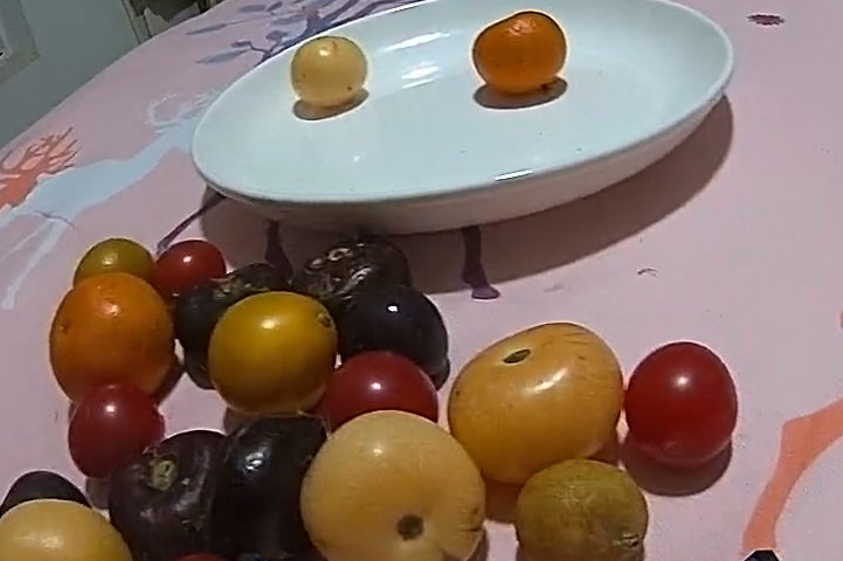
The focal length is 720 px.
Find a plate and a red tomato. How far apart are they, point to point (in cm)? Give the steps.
Plate: at (432, 156), depth ≈ 31.0 cm
Red tomato: at (678, 397), depth ≈ 16.5 cm
Gap in the image plane ≈ 12.7 cm
Depth gap = 31.0 - 16.5 = 14.5 cm
Straight-line distance = sqrt(gap in the image plane^2 + depth gap^2) = sqrt(12.7^2 + 14.5^2) = 19.3 cm
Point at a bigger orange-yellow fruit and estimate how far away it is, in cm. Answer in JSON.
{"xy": [112, 330], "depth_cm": 20.4}
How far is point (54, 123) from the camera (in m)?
0.471
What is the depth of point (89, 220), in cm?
33.9
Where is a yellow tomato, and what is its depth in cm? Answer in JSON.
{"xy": [275, 345], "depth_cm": 19.1}
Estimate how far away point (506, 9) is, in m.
0.403
